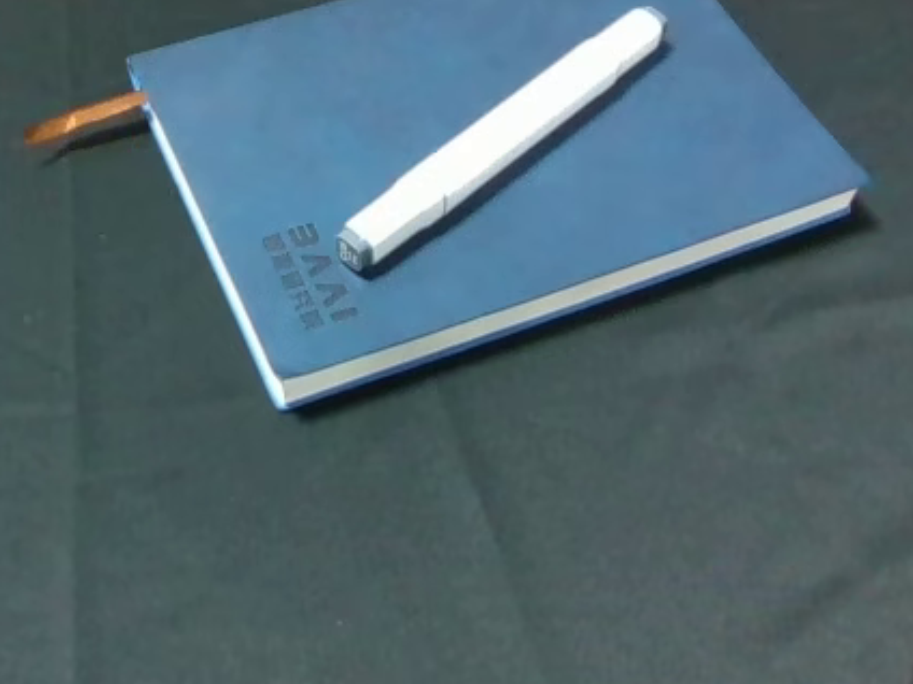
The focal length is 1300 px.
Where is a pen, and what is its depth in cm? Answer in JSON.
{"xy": [504, 140], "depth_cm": 42.3}
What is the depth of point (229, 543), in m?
0.375
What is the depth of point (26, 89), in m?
0.481
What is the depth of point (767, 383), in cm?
40.6
